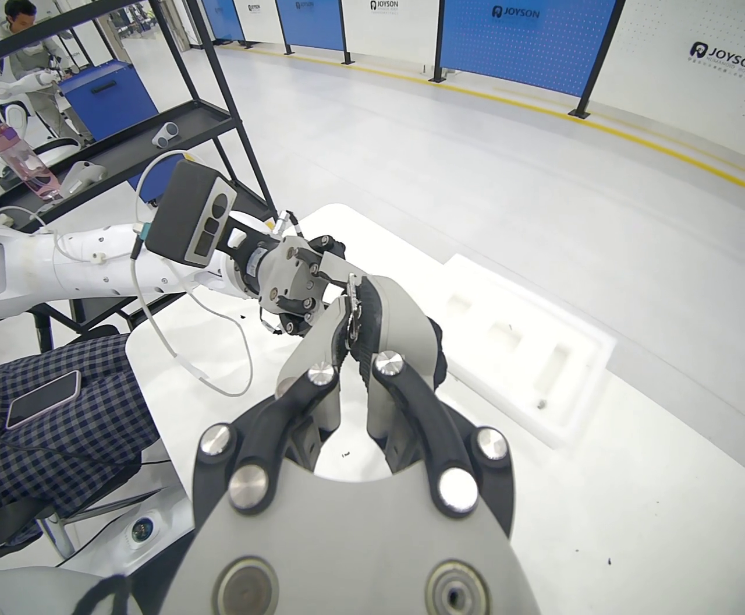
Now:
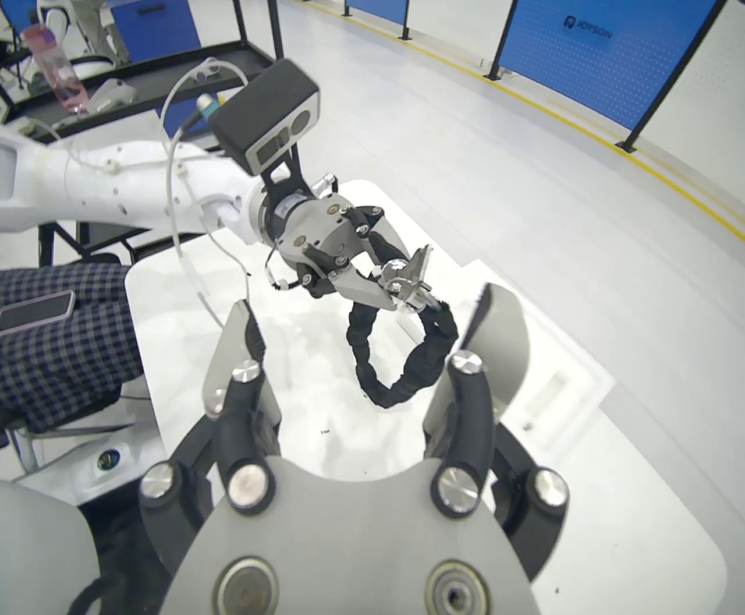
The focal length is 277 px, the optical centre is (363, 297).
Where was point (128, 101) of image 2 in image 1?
[98, 179]
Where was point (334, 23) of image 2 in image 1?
[279, 63]
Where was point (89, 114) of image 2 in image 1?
[64, 198]
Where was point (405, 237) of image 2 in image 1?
[385, 248]
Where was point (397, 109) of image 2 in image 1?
[355, 129]
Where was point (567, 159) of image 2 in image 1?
[526, 138]
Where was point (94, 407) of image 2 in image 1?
[118, 479]
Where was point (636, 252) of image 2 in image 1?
[614, 210]
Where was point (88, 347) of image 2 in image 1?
[102, 421]
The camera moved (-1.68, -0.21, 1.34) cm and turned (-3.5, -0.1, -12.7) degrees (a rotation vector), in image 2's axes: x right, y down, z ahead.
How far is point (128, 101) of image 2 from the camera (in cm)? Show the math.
In image 1: (98, 179)
Lens distortion: too large to triangulate
Depth by eye ≈ 68.2 cm
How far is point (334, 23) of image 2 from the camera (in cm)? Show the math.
In image 1: (279, 63)
Lens distortion: too large to triangulate
Depth by eye ≈ 394.2 cm
